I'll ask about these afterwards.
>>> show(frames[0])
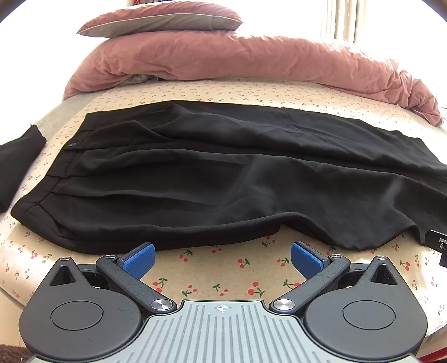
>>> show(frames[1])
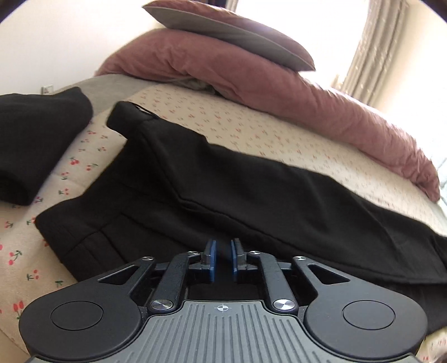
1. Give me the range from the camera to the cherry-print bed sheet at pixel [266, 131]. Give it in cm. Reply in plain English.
The cherry-print bed sheet at pixel [266, 131] sits about 50.3 cm away.
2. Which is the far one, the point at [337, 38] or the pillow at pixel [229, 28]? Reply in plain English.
Farther: the point at [337, 38]
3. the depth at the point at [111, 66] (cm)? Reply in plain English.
That's 55.7 cm.
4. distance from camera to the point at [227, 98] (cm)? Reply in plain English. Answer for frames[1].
It's about 64.6 cm away.
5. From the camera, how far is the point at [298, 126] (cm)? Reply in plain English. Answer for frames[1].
Looks like 63.7 cm.
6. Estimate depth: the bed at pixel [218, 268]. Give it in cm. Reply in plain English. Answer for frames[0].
19.4 cm from the camera.
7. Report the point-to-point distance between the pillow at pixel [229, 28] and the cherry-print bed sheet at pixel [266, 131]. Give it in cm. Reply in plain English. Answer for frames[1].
Straight line: 43.1 cm.
